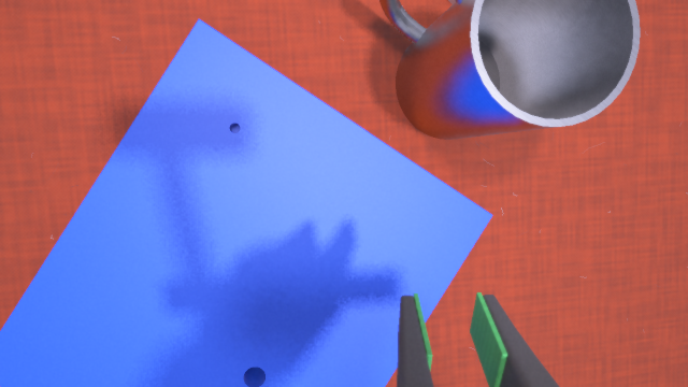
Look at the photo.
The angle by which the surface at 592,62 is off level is 90 deg.
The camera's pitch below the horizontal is 81 deg.
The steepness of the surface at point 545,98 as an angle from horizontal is 90 deg.
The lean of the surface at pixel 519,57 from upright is 0 deg.
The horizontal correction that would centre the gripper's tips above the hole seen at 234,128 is 0.10 m.
